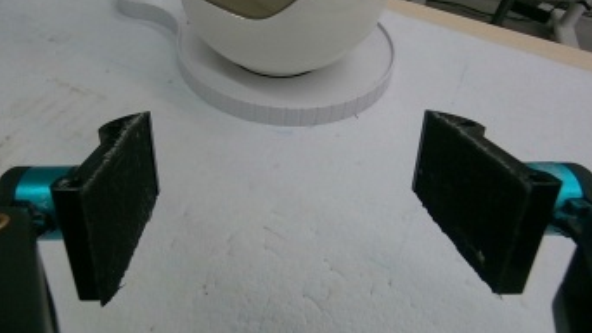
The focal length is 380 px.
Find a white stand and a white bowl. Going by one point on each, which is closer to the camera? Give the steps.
White stand: at (319, 97), depth ~ 24.7 cm
White bowl: at (284, 39), depth ~ 20.7 cm
Compare the depths: 20.7 < 24.7
Closer: white bowl
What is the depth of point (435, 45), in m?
0.316
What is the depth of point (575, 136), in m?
0.248
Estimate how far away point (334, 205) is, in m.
0.206
